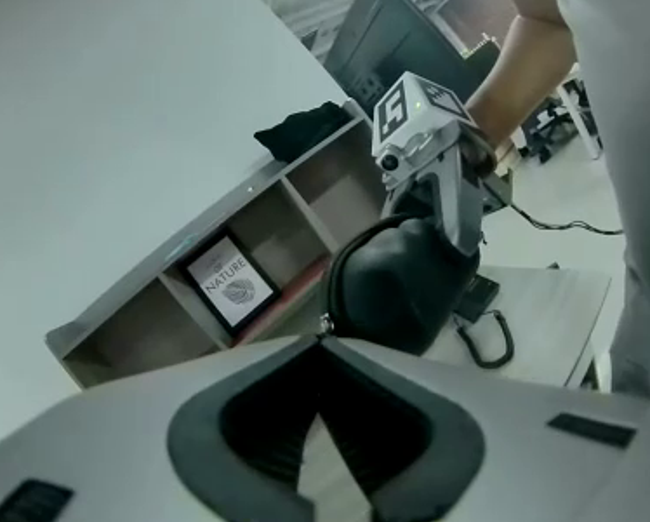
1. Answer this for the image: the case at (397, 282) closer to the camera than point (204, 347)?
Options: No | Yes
Yes
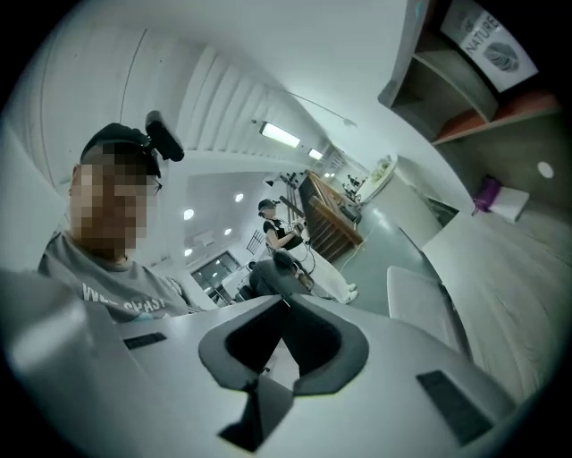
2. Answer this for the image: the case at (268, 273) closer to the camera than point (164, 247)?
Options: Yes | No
Yes
